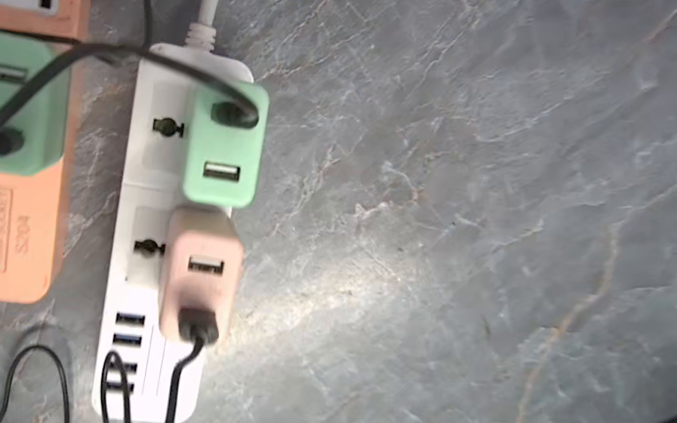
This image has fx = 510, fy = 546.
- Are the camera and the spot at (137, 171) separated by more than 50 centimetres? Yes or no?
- no
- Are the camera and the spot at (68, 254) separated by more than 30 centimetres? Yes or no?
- no
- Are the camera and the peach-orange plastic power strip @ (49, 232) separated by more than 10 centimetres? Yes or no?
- yes
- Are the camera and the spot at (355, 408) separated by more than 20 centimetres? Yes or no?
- yes
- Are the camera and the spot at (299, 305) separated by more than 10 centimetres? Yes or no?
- yes
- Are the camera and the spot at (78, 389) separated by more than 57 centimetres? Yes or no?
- no
